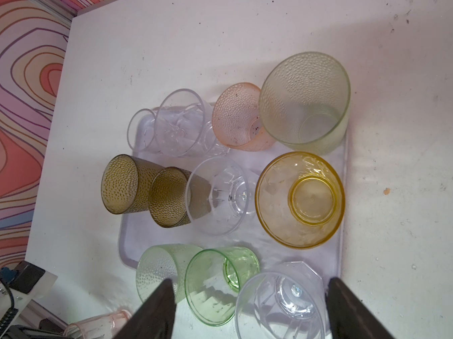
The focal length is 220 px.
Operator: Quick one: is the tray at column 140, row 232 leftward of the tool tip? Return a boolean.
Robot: True
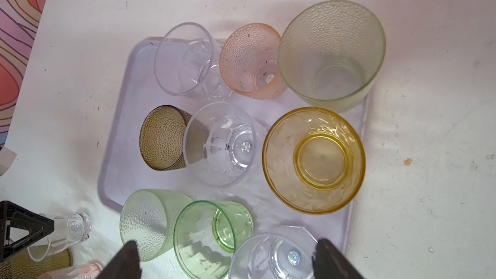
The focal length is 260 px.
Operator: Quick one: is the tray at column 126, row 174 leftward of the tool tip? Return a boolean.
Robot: True
